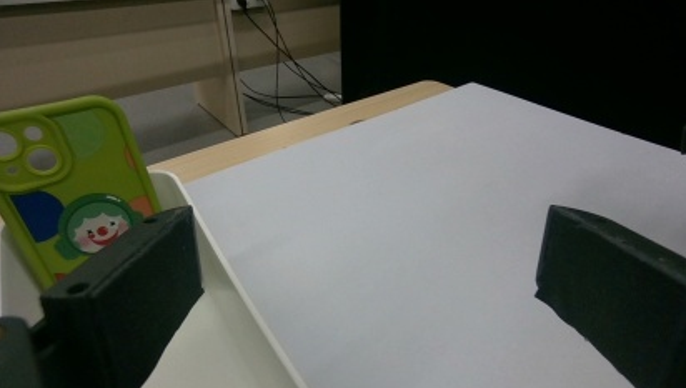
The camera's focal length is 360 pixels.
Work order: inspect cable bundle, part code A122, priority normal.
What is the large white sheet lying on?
A wooden table
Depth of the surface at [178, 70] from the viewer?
154.3 cm
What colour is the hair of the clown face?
The clown's hair is pale green.
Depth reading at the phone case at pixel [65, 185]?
20.7 cm
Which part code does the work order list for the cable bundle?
The part code listed is A122.
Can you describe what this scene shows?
A gripper with two dark jaws is held over a table covered by a large plain sheet. At the left, an item with a cartoon face on it rests in an open container. Behind the table there are some furniture panels and loose cables.
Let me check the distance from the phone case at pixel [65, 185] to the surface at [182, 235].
17.6 cm
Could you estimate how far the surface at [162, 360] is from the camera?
23.1 cm
